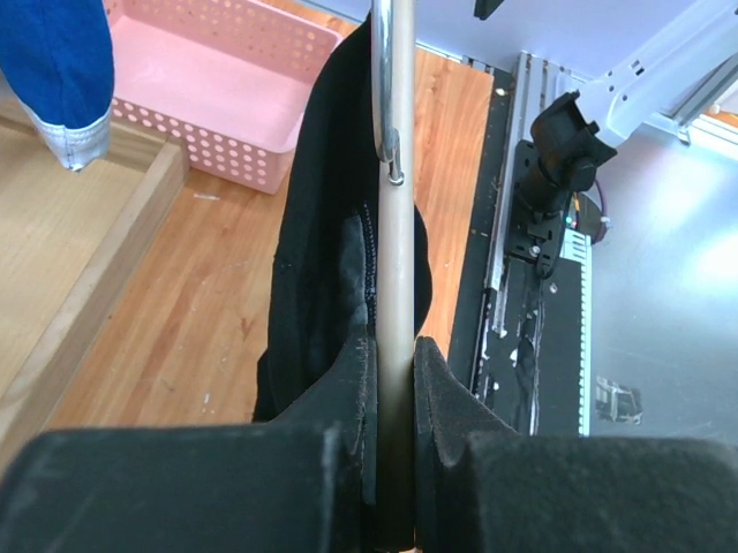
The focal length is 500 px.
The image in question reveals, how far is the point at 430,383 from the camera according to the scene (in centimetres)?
10.1

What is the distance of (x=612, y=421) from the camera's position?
51.5 centimetres

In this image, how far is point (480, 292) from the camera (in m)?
0.572

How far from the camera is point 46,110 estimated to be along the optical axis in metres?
0.183

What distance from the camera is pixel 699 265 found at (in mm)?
658

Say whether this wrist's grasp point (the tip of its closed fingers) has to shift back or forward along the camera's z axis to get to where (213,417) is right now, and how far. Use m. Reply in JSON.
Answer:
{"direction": "forward", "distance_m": 0.293}

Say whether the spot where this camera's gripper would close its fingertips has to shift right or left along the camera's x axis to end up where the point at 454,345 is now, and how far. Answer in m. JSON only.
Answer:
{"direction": "right", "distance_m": 0.083}

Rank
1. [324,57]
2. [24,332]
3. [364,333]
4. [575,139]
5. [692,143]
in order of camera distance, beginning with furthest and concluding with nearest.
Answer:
[692,143], [324,57], [575,139], [24,332], [364,333]

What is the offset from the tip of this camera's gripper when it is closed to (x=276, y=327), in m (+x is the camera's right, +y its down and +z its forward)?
(-0.040, -0.003, 0.017)

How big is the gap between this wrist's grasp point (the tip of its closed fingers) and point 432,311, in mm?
393

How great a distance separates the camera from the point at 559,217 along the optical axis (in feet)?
2.051

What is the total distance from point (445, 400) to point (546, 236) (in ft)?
1.840

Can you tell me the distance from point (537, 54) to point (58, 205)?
72.3cm

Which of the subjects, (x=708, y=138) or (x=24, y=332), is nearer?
(x=24, y=332)

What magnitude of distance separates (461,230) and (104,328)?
390 millimetres

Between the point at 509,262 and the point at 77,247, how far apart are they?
17.94 inches

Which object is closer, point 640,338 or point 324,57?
point 640,338

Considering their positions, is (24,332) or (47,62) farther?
(24,332)

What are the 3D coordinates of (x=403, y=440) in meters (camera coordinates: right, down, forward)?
(0.008, 0.036, 0.109)

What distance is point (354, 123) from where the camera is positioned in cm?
17.6

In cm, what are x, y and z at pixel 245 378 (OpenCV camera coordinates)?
(-11.3, 9.4, 46.4)

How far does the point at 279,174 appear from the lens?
21.04 inches

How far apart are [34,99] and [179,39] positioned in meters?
0.542

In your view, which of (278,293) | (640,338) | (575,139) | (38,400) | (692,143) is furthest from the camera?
(692,143)

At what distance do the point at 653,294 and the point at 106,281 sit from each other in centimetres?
61.5

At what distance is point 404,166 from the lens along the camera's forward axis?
142 mm

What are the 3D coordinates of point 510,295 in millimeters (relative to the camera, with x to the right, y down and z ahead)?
(165, 22, 569)
